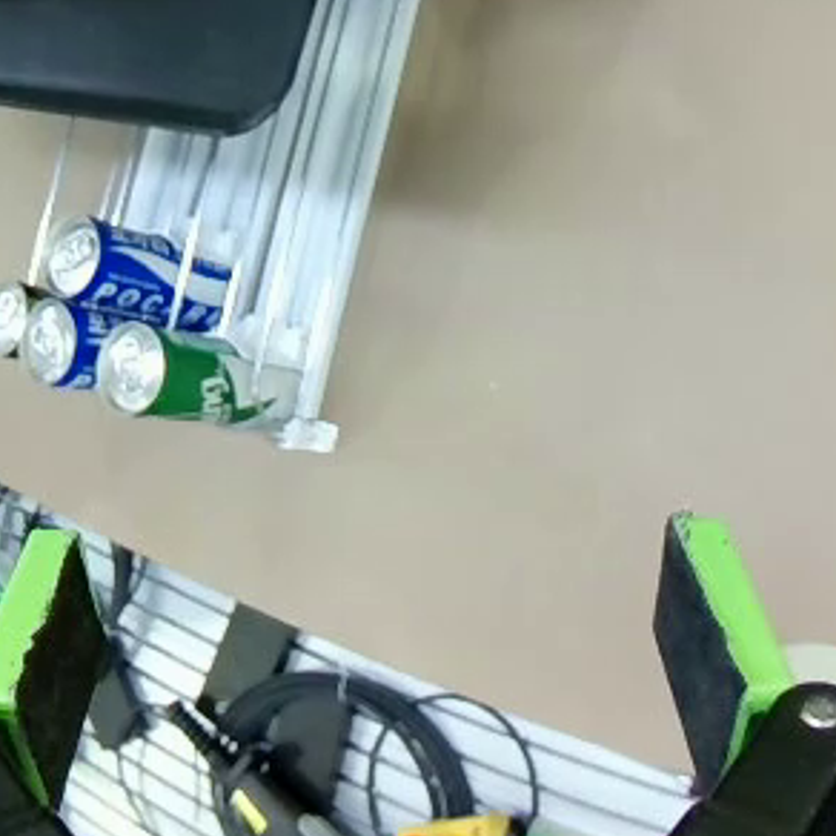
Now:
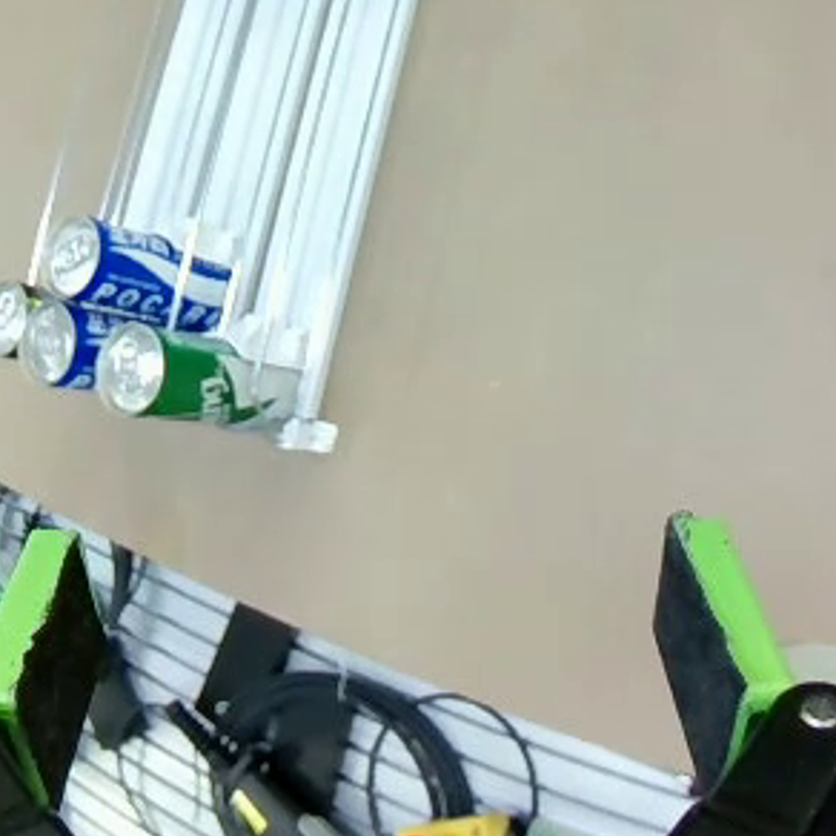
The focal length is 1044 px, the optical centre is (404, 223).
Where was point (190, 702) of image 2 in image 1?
[190, 702]
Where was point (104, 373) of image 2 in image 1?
[105, 373]
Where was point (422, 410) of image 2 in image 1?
[423, 410]
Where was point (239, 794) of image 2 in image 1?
[239, 794]
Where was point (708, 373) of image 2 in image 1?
[709, 373]
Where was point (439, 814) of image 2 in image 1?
[439, 814]
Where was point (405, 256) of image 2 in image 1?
[406, 256]
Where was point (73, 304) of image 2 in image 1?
[73, 304]
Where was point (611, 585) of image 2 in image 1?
[612, 585]
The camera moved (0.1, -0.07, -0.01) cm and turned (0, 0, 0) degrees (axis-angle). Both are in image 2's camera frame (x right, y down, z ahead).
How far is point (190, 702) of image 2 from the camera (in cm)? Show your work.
In image 1: (190, 702)
Lens distortion: too large to triangulate
Estimated depth ≈ 83.3 cm
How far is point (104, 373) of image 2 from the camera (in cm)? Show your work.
In image 1: (105, 373)
Lens distortion: too large to triangulate
Estimated depth ≈ 56.4 cm
